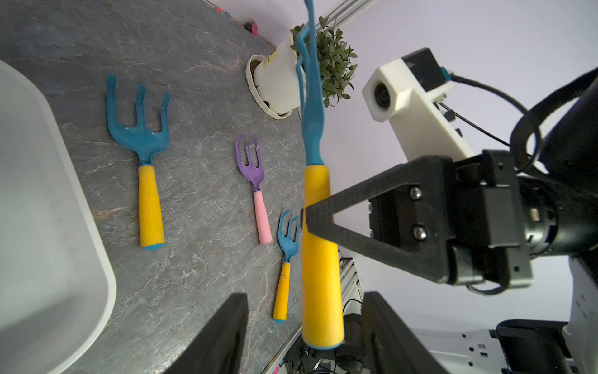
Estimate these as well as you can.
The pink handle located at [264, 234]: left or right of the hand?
Left.
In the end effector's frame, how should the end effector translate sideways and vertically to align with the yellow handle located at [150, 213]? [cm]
19.0 cm left; 6.2 cm down.
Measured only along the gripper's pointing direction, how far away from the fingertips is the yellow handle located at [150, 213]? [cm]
Approximately 15.8 cm.
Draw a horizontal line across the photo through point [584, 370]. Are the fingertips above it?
Yes.
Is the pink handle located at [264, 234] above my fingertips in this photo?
Yes.
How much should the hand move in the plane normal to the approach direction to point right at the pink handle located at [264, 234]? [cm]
7.1 cm left; 18.0 cm down.
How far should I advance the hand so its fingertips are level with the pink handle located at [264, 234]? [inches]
Approximately 10.4 in.
